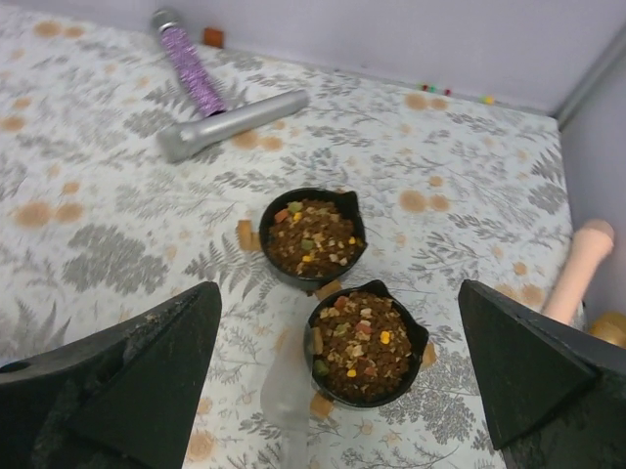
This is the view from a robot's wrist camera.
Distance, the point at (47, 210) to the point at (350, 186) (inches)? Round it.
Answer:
16 in
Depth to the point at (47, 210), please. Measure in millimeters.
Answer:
556 mm
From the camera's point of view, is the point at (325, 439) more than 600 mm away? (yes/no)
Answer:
no
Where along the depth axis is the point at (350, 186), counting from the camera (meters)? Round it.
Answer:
0.61 m
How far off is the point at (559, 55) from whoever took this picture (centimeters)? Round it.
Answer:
64 cm
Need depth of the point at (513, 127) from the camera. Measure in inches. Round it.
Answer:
27 in
